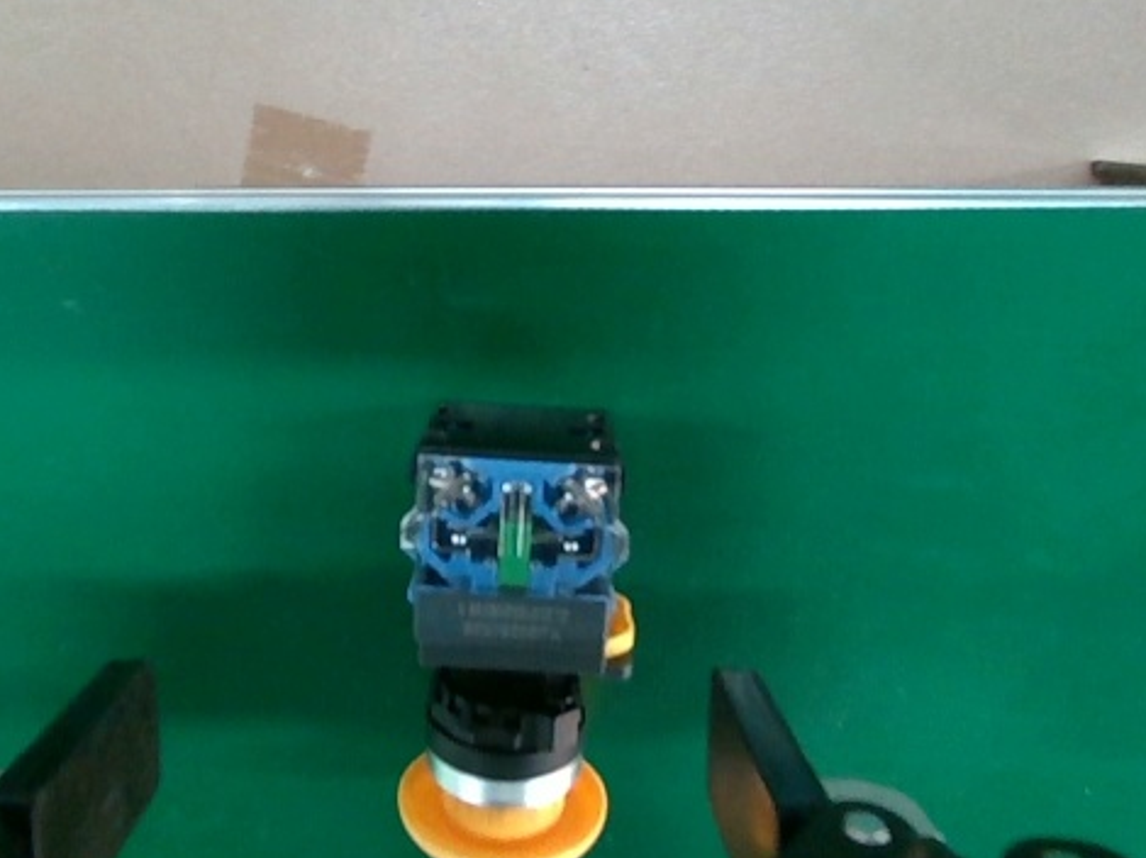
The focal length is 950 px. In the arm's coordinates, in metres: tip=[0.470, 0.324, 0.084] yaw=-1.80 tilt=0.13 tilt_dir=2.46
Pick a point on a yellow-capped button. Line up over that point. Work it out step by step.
Yellow-capped button: at (510, 613)
Where the gripper would land: (441, 691)
Offset right in the picture ≈ 0.013 m
Offset up in the picture ≈ 0.023 m
Picture right, in the arm's axes = (cos(yaw), sin(yaw)) = (cos(-1.80), sin(-1.80)) = (-0.227, -0.974)
Picture up, in the arm's axes = (-sin(yaw), cos(yaw)) = (0.974, -0.227)
Move = offset right × picture right + offset up × picture up = 0.013 × (-0.227, -0.974) + 0.023 × (0.974, -0.227) = (0.019, -0.018) m
New position = tip + move = (0.470, 0.324) + (0.019, -0.018) = (0.489, 0.306) m
Distance to move = √(0.019² + (-0.018)²) = 0.026 m
Lined up before the move (within 0.02 m)? 0.026 ≥ 0.02, so no
